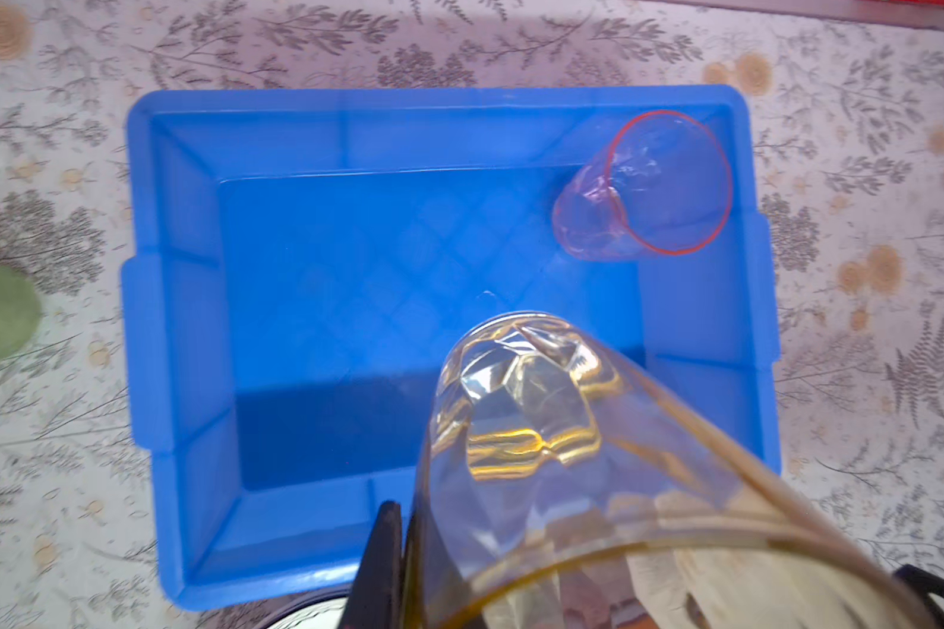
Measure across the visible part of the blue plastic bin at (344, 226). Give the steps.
Physical span ~ 37.6 cm
Opposite edges: (127, 354), (776, 314)
Span in the image = sqrt((776 - 127)**2 + (354 - 314)**2) = 650 px
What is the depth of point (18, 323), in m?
0.259
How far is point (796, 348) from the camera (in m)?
0.371
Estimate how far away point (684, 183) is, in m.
0.274
